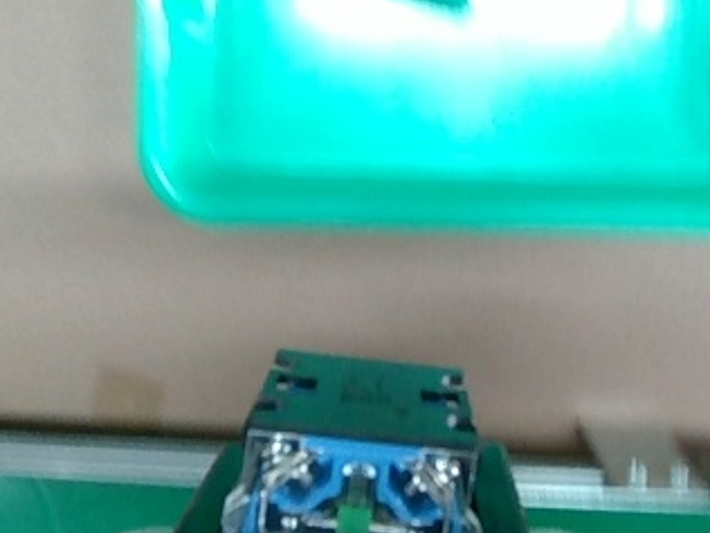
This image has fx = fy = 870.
What's the straight distance from the button seen at column 351, row 502 over to pixel column 398, row 73? -> 9.7 in
What's the straight distance from pixel column 344, row 342 over to pixel column 66, row 253? -> 4.8 in
What's the straight distance from pixel column 621, row 504 over to pixel column 477, row 77? -> 6.6 in
